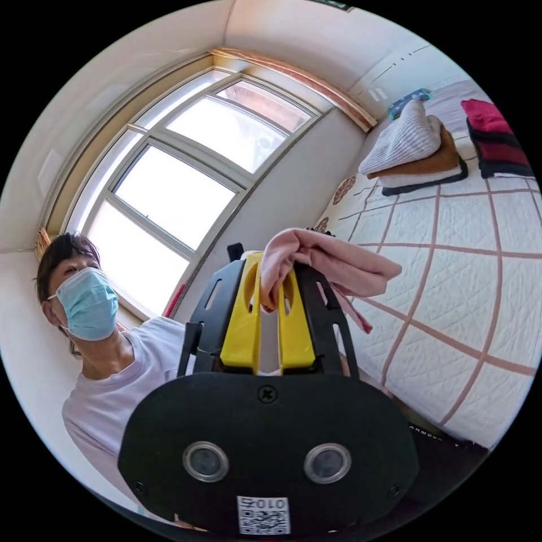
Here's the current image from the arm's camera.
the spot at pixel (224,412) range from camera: 39mm
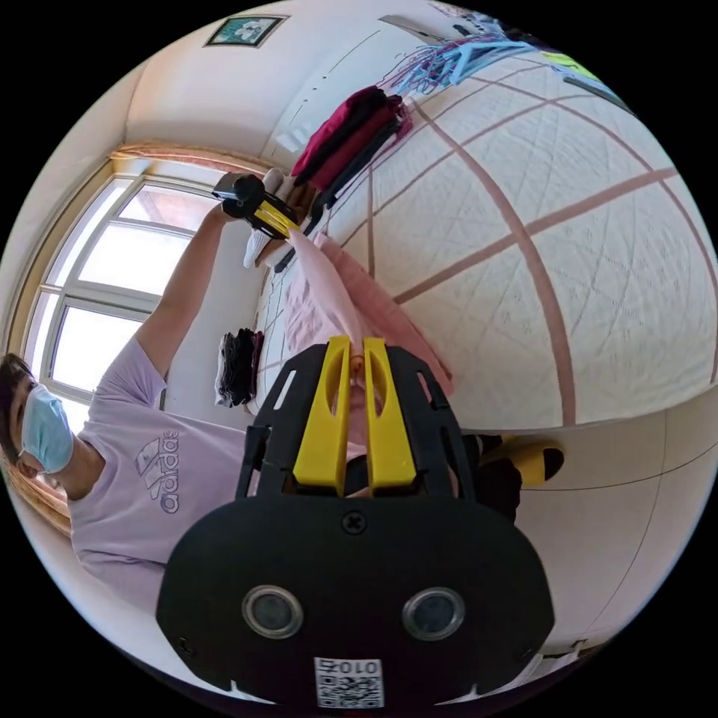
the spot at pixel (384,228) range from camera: 268mm
